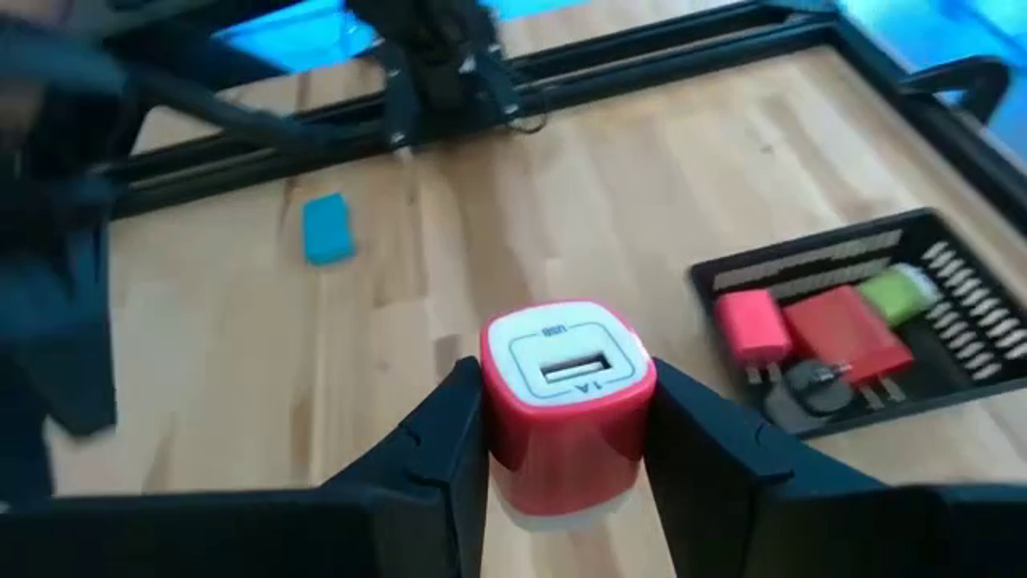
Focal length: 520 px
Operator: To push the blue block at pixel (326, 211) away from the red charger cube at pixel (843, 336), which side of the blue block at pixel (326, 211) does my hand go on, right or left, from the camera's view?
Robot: right
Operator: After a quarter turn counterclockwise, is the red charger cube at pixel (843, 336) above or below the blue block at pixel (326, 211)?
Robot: above
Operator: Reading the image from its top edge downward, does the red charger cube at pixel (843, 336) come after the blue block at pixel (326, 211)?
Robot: yes
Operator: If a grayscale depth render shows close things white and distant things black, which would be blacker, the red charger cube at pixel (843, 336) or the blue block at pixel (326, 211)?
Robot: the blue block
